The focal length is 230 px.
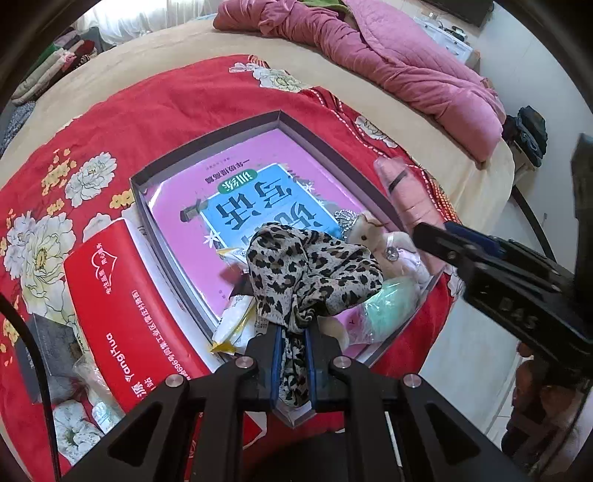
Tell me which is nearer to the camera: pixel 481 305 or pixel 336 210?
pixel 481 305

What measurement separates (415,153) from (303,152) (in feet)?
0.735

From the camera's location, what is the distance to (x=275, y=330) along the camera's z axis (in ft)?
0.326

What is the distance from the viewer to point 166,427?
42 millimetres

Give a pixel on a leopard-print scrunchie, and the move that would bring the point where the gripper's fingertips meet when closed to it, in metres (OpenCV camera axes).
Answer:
(311,267), offset (0.010, -0.030, -0.008)

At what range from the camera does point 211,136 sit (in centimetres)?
24.4

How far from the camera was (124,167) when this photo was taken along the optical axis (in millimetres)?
242

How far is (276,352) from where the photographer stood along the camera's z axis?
0.085 m

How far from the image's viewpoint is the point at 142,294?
0.382 feet

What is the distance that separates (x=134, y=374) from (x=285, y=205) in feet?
0.700

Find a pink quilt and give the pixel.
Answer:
(389,63)

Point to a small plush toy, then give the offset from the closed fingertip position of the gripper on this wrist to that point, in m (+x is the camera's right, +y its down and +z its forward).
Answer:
[374, 237], offset (0.078, -0.055, 0.079)

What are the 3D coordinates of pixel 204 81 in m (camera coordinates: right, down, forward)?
(-0.179, -0.355, 0.323)

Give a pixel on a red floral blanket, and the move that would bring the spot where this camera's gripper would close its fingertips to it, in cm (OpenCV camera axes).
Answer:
[185,96], offset (-19.8, -33.1, 17.2)

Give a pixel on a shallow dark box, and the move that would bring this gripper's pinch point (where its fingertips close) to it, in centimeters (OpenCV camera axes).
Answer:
(208, 148), offset (-11.0, -17.5, 12.1)

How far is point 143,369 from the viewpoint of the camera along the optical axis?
0.099m

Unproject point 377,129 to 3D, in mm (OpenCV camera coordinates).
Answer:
(139, -217, 318)

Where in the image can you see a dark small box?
(48, 345)

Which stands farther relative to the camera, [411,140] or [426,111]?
[426,111]

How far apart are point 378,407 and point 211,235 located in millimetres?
212

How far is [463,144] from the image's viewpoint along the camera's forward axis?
39.9 cm

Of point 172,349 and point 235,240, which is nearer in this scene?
point 172,349
